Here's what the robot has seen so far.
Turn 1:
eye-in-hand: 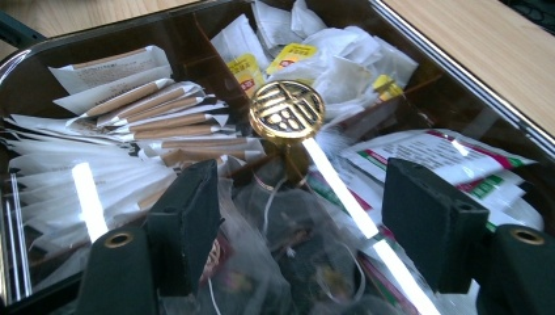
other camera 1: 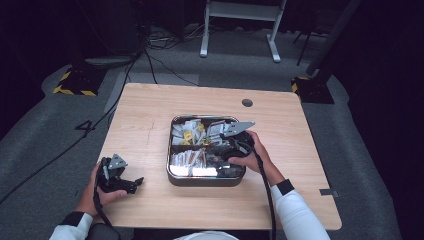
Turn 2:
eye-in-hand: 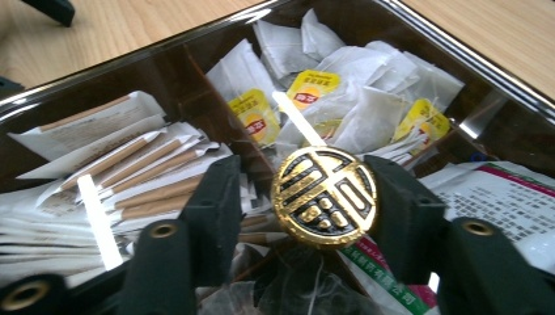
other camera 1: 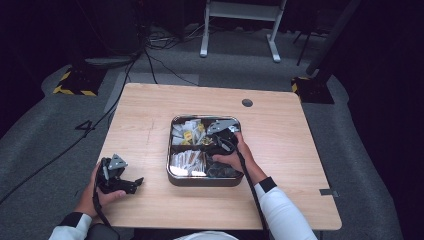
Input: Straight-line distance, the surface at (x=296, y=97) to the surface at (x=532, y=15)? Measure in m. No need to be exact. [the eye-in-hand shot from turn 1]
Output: 1.94 m.
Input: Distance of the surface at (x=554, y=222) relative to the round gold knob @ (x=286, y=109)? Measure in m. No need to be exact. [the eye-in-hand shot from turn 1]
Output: 0.17 m.
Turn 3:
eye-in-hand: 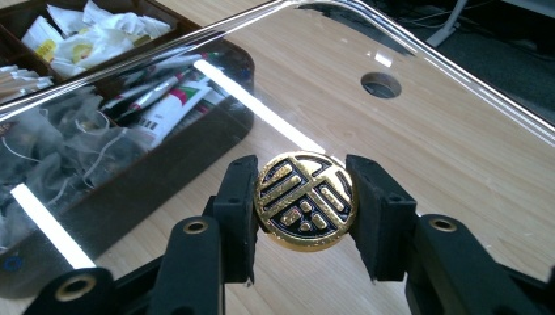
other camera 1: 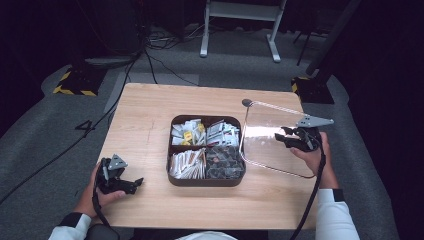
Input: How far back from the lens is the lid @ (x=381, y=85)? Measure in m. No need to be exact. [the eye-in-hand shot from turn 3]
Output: 0.35 m.
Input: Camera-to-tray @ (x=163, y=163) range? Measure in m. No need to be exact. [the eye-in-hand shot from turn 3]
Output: 0.21 m.
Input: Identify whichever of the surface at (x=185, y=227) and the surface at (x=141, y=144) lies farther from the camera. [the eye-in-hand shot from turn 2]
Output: The surface at (x=141, y=144).
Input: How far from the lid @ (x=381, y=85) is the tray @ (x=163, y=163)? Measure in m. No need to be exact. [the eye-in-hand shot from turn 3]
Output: 0.27 m.
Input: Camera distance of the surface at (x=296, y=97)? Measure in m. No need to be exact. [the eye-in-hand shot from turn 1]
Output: 0.12 m.
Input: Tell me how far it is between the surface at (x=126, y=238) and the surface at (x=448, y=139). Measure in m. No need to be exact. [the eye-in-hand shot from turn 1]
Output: 0.18 m.
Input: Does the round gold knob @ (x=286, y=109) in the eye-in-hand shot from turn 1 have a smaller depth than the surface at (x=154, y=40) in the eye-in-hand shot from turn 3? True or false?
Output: True.
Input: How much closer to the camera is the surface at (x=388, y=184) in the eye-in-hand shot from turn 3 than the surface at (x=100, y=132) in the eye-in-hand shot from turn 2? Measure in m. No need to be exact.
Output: 0.07 m.
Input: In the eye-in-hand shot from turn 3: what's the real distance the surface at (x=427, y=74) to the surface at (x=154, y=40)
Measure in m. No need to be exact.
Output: 0.33 m.
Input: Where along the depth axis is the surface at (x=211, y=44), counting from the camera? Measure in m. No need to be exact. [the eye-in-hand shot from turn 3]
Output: 0.28 m.
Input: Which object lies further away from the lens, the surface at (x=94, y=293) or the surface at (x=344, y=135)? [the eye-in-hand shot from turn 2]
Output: The surface at (x=344, y=135).
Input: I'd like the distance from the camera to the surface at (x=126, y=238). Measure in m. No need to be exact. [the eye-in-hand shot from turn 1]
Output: 0.06 m.
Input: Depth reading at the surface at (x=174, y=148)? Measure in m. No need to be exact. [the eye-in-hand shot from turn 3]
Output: 0.21 m.
